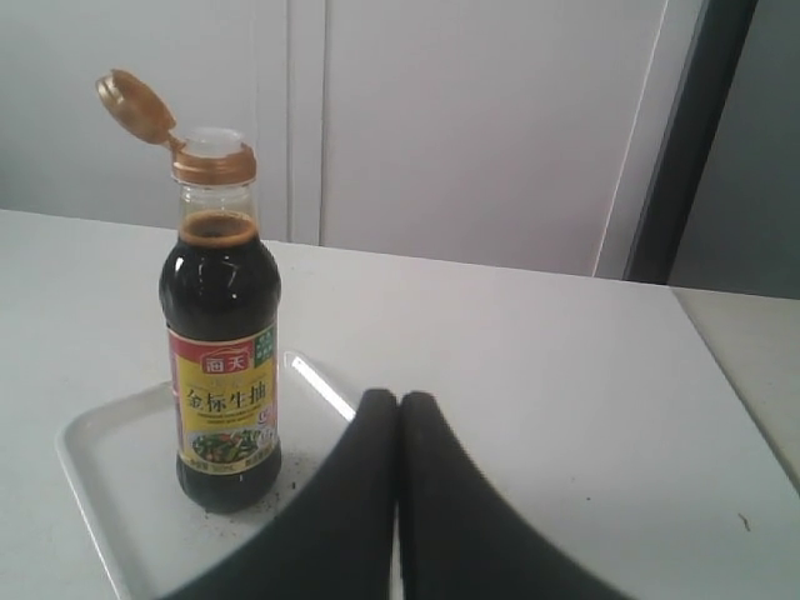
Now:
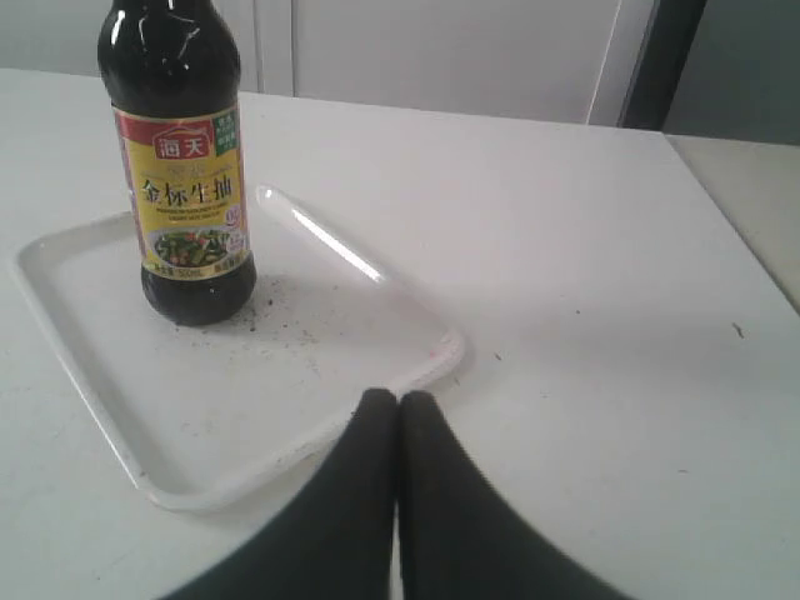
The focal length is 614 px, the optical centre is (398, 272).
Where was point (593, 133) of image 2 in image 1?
[600, 286]
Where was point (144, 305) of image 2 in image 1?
[176, 489]
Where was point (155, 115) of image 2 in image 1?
[205, 339]
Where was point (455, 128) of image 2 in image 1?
[470, 280]
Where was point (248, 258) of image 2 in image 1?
[275, 447]
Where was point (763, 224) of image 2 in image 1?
[767, 393]
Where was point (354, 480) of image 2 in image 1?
on the gripper
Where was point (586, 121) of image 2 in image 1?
[595, 256]
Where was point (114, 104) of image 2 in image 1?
[169, 326]
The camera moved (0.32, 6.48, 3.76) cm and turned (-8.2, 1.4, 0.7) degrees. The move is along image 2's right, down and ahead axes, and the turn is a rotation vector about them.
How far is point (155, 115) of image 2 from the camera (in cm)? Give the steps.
In image 1: (205, 339)
Lens distortion: small
With the camera's turn undone = (205, 339) rotated by (8.2, -1.4, -0.7) degrees = (190, 253)
Disparity in y = 253 - 115 = 138 px
Pixels from centre = 253 - 272 = -19 px
Depth = (focal length * move down - pixels from centre * move ahead) / disparity = (614 * 6.48 - (-19) * 3.76) / 138 = (3978.72 - (-71.44)) / 138 = 4050.16 / 138 = 29.3 cm
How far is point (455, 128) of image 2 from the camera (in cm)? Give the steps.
In image 1: (470, 280)
Lens distortion: small
With the camera's turn undone = (470, 280) rotated by (8.2, -1.4, -0.7) degrees = (455, 191)
Disparity in y = 191 - 128 = 63 px
Pixels from centre = 191 - 272 = -81 px
Depth = (focal length * move down - pixels from centre * move ahead) / disparity = (614 * 6.48 - (-81) * 3.76) / 63 = (3978.72 - (-304.56)) / 63 = 4283.28 / 63 = 68.0 cm
